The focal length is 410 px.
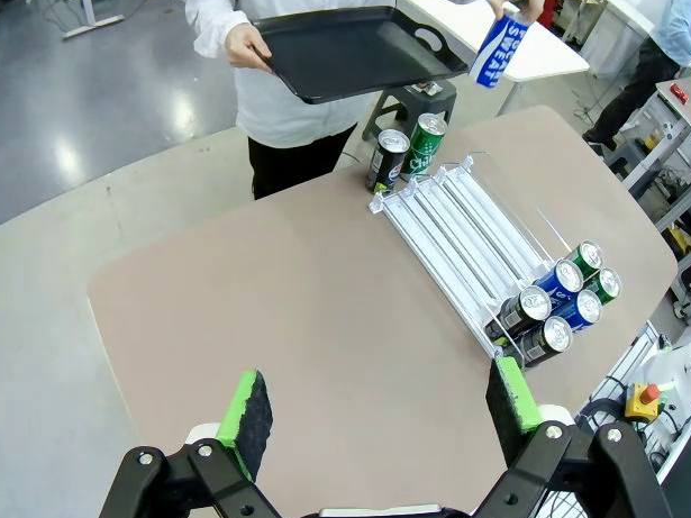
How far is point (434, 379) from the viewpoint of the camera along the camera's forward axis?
0.57 m

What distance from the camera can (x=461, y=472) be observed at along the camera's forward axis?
1.678ft

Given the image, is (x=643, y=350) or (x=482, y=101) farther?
(x=482, y=101)

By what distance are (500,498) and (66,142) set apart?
2250 millimetres

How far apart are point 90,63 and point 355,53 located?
220.4cm

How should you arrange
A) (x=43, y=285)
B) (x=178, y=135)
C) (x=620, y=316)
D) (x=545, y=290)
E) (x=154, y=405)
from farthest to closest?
(x=178, y=135), (x=43, y=285), (x=620, y=316), (x=545, y=290), (x=154, y=405)

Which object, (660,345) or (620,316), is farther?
(660,345)

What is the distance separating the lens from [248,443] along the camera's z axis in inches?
4.70

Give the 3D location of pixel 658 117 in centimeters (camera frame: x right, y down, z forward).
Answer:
(224.7, -102.0, 217.2)

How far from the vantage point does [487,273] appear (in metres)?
0.67

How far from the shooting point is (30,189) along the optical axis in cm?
150.7

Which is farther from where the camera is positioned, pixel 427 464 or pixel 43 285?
pixel 43 285

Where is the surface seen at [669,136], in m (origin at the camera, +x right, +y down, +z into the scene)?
(1.391, -0.529, 1.297)

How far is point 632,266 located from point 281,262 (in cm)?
76.4

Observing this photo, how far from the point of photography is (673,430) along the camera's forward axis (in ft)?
2.33

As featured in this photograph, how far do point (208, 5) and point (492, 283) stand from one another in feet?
2.44

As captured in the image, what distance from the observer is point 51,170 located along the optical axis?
62.03 inches

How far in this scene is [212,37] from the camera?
0.64 metres

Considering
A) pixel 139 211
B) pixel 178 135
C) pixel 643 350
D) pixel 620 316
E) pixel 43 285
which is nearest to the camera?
pixel 620 316

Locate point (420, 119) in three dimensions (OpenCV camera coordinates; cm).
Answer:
(12.5, -23.1, 64.3)

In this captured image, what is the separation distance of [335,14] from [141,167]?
1.31m

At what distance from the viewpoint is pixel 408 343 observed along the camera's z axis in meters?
0.59

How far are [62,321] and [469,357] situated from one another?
4.713 feet
